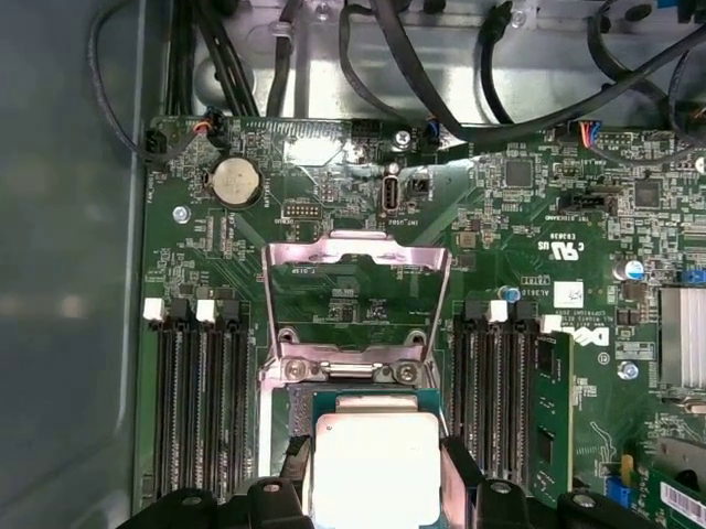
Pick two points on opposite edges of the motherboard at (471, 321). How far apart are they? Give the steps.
Physical size ≈ 22.8 cm
Edge pixels: (143, 309), (696, 330)
Size in the image = √((696 − 143)² + (330 − 309)²) = 553 px
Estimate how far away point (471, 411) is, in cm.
18.7
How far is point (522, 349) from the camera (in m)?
0.18
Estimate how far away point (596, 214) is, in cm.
19.4
